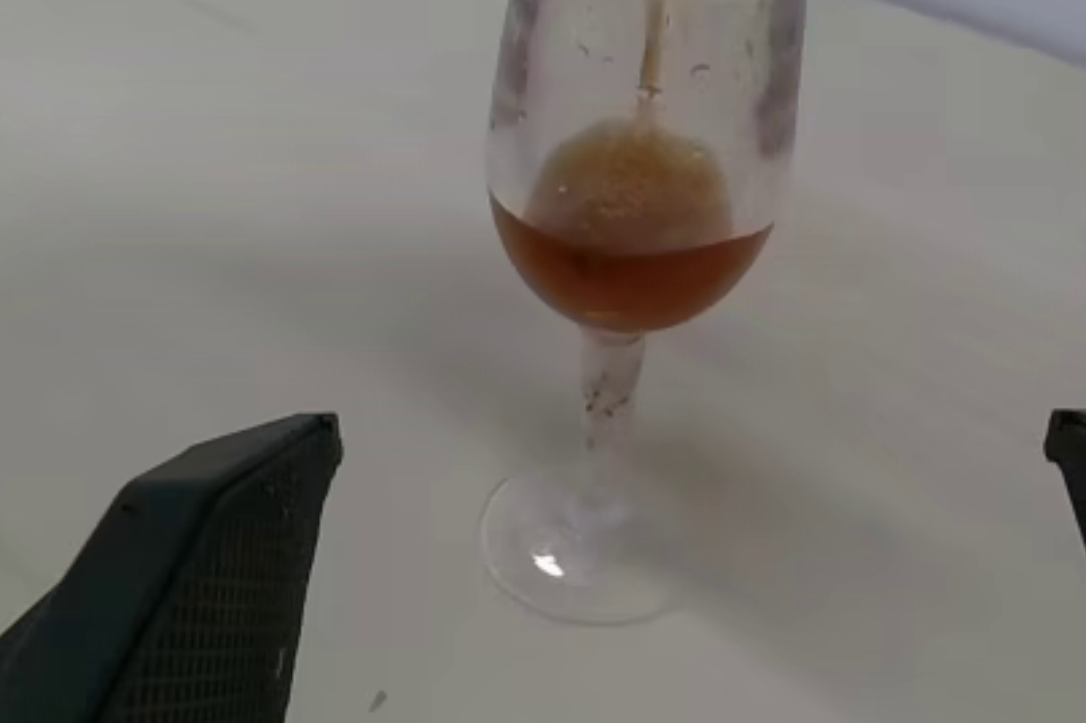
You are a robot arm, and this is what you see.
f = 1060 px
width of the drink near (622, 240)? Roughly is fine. 5 cm
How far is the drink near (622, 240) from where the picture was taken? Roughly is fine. 23 cm
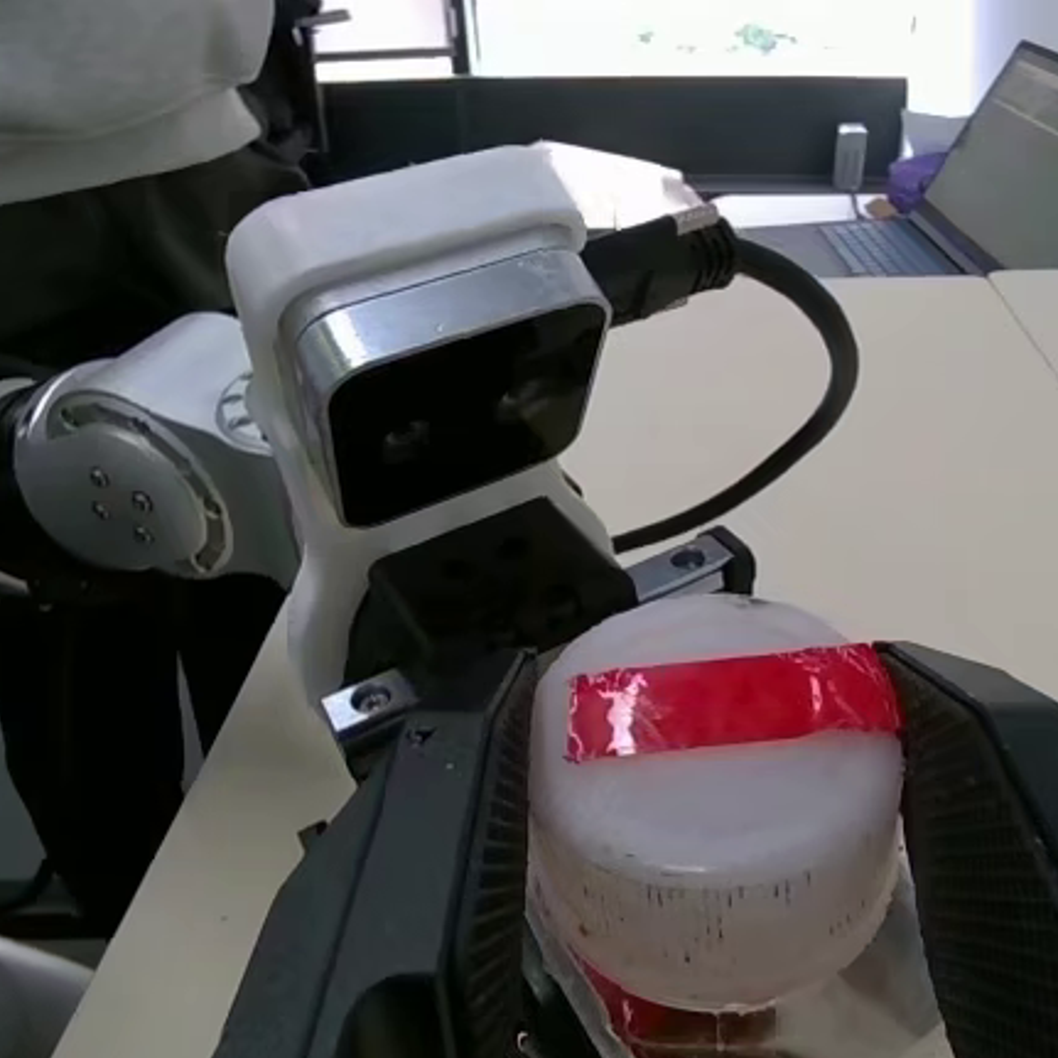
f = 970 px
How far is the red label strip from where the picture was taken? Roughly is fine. 9 cm
